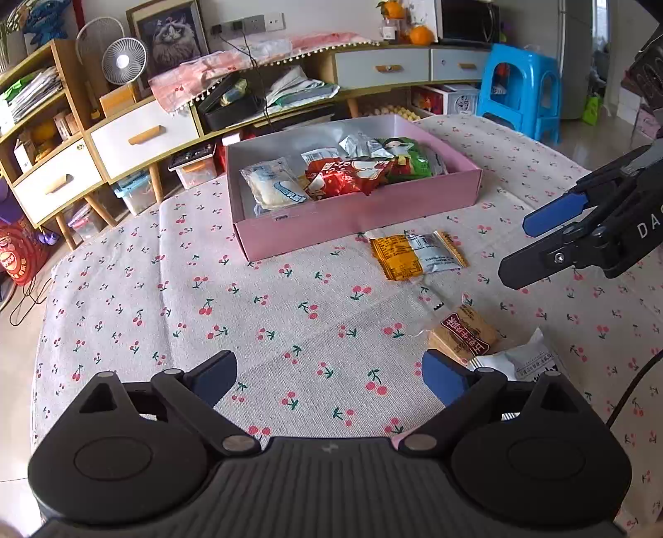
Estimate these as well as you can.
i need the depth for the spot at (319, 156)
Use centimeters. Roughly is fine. About 38 cm.
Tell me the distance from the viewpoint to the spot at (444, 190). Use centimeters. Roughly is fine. About 28 cm.
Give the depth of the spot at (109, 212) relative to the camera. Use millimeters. About 992 mm.
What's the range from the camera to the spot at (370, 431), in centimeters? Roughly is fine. About 17 cm.
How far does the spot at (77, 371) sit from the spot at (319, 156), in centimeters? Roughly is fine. About 38 cm.
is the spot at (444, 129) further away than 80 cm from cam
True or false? False.
